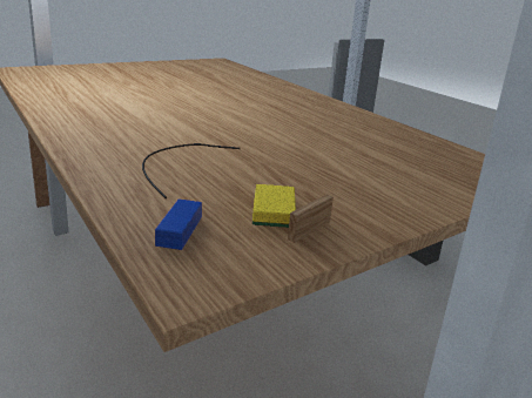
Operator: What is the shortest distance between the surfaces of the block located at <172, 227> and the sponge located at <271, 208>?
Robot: ~8.6 cm
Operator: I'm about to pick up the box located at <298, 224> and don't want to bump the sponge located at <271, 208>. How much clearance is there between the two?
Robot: ~1.6 cm
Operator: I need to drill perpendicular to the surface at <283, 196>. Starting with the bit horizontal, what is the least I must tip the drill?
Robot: ~90 deg
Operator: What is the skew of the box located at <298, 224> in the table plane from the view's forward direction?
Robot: ~40 deg
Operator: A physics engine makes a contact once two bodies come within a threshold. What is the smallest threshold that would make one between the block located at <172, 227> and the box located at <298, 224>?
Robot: ~15.0 cm
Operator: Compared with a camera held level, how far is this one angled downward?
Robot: ~27 deg
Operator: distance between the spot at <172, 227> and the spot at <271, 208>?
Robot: ~17.5 cm
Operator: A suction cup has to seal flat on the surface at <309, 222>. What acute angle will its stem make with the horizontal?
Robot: ~0 deg
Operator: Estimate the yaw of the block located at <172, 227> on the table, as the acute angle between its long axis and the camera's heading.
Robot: ~7 deg
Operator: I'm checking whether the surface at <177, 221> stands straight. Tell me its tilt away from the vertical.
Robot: ~90 deg
